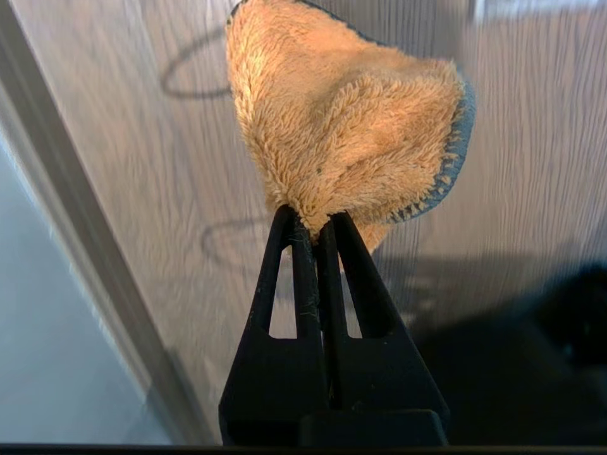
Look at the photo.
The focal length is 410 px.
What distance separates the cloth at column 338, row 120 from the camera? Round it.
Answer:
13 centimetres
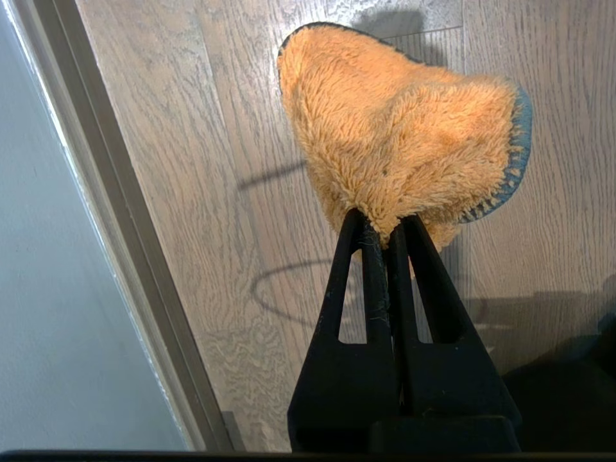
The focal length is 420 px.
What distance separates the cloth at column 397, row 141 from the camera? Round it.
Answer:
13 centimetres
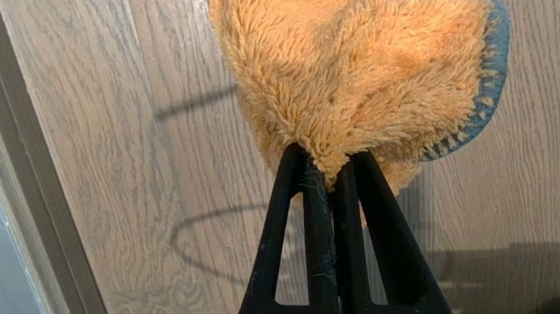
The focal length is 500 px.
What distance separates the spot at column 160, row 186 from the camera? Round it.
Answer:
50 centimetres
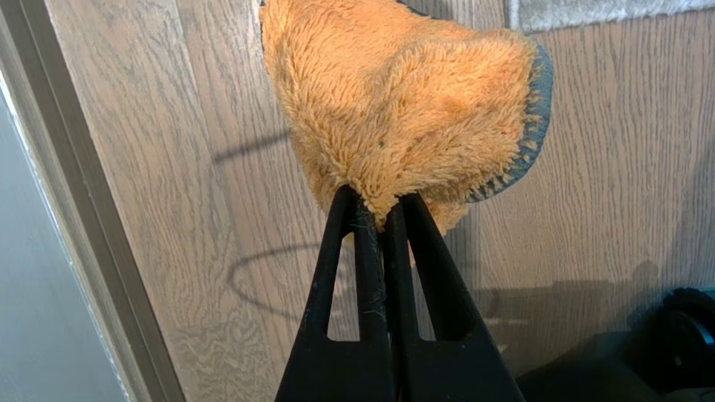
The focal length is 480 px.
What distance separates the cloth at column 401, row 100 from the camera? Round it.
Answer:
13 centimetres
